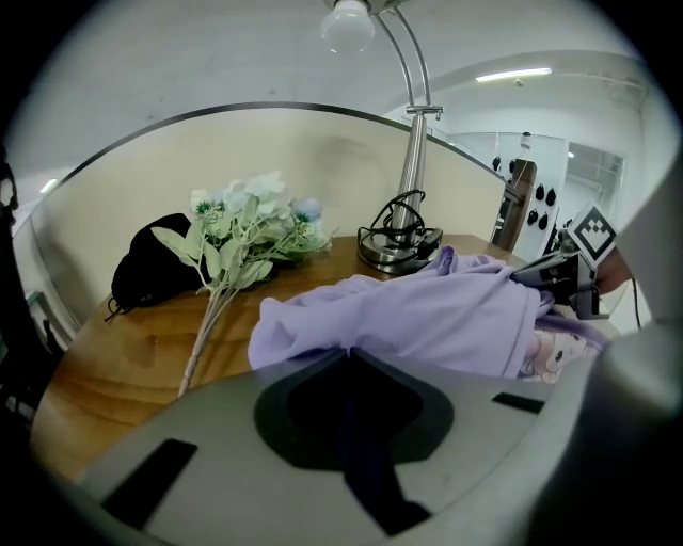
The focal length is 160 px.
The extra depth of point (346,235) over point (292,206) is 17.3 centimeters.
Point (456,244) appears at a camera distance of 38.4 centimeters.
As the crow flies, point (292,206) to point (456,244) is 41.7 centimeters.
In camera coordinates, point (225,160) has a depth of 20.8 centimeters.
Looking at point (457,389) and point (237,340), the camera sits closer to point (457,389).
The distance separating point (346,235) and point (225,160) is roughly 27.9 centimeters.
